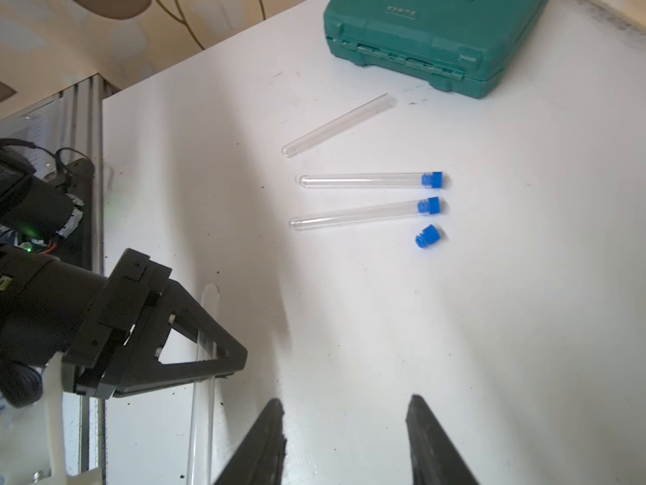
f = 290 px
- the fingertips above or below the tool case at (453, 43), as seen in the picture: Below.
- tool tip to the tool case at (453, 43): 374 mm.
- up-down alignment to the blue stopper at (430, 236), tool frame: Down: 26 mm.
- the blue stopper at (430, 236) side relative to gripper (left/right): Right.
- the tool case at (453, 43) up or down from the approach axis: Up.
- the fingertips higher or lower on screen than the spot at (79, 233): Lower.
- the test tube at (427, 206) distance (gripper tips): 239 mm.
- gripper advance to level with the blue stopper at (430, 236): 197 mm.
